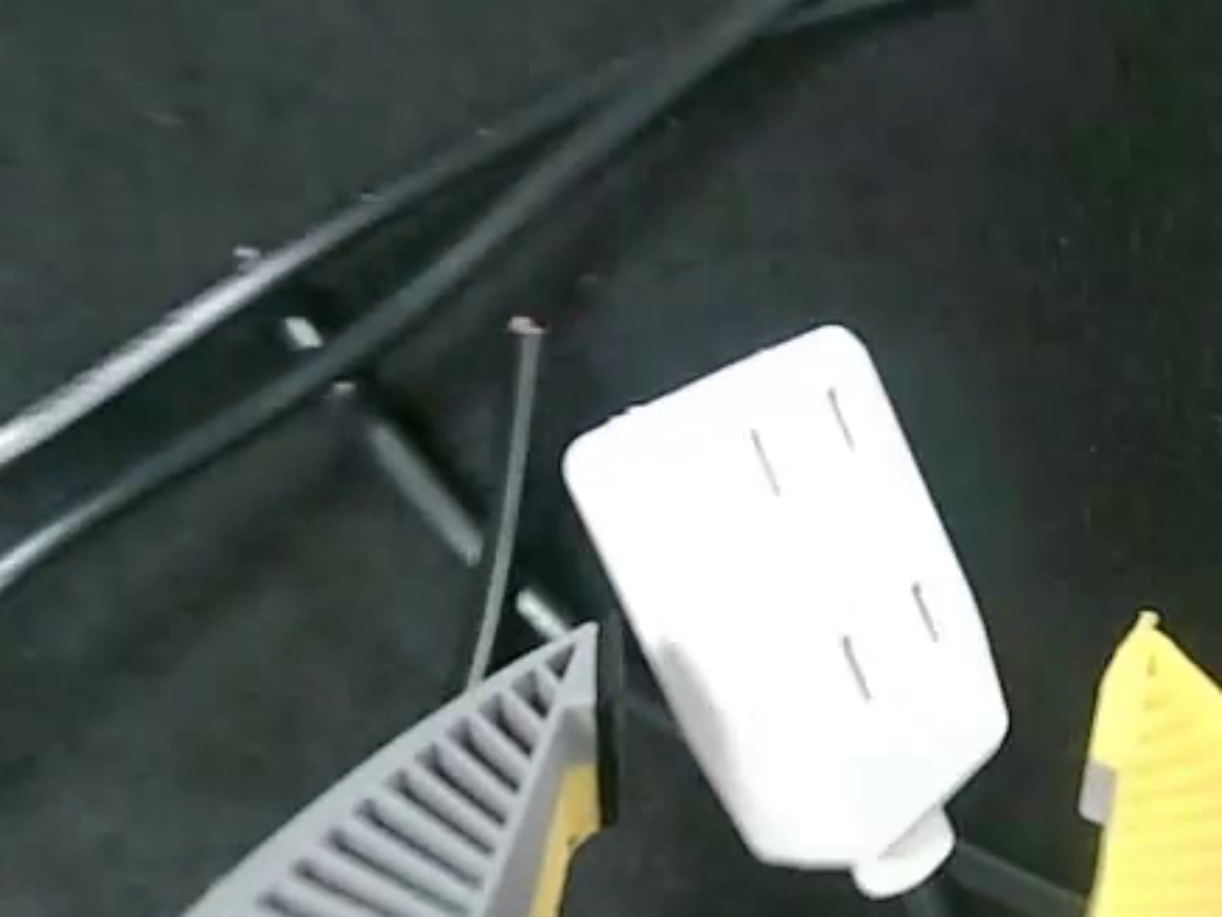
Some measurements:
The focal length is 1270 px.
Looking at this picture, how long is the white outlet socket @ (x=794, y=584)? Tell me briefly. 5.8 centimeters.
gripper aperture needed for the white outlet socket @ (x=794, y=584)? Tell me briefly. Around 3.3 centimeters across.
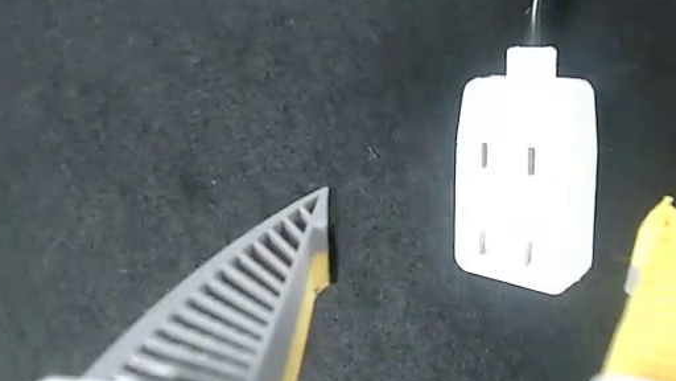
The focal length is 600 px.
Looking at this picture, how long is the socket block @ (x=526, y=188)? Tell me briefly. 5.8 centimeters.
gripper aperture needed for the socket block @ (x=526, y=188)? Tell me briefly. Around 3.3 centimeters across.
